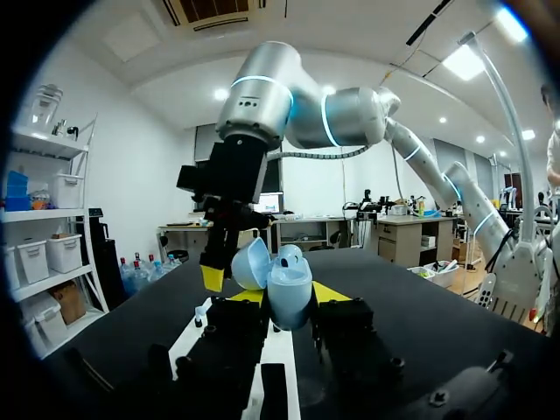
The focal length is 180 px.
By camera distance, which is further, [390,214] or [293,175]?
[293,175]

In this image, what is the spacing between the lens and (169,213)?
246.2 centimetres

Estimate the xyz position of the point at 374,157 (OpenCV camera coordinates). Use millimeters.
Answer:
(1495, -982, 2845)

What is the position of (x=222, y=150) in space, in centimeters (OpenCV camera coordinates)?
(-7.9, -7.5, 20.2)

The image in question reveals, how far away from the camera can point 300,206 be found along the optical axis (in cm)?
289.6

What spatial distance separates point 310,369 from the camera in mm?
149

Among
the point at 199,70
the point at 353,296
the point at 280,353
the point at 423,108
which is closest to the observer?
the point at 280,353

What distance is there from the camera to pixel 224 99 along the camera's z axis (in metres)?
2.079

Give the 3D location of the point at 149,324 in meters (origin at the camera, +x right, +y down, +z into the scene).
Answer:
(-0.229, 0.182, 0.196)

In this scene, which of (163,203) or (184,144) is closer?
(163,203)

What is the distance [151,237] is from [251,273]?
8.720 feet

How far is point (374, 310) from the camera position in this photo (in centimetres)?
25.9

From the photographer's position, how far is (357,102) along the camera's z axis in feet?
0.742

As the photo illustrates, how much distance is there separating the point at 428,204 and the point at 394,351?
3.645 metres

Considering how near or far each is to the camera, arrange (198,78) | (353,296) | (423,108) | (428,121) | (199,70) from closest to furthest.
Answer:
(353,296) < (199,70) < (198,78) < (423,108) < (428,121)

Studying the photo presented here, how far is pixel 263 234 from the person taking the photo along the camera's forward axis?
2.085 meters

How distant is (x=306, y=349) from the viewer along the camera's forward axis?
0.609 feet

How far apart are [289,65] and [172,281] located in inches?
21.04

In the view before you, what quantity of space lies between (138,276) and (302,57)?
8.669ft

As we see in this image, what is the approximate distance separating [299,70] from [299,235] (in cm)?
258.3

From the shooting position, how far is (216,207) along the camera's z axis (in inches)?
7.75

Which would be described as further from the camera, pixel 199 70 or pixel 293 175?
pixel 293 175

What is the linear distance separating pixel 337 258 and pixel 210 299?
426 mm
